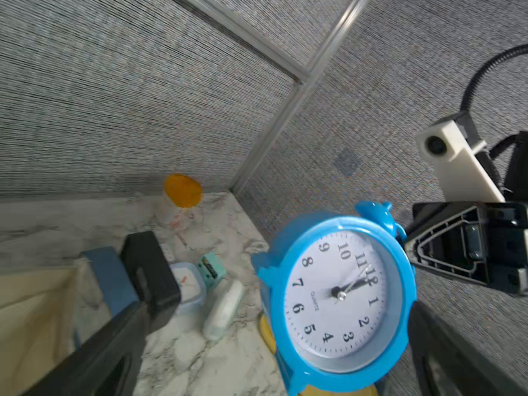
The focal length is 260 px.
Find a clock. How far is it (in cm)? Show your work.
Location: (333, 270)
Edges: (266, 317), (414, 283)
Span in the image = sqrt((414 - 266)^2 + (317 - 283)^2) = 152 px
Actual span: about 10.1 cm
Distance from the camera = focal length * actual span / span in the image = 260 * 10.1 / 152 = 17.3 cm
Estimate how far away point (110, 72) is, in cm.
50.2
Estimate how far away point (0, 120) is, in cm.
43.7
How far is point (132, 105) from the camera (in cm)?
57.1
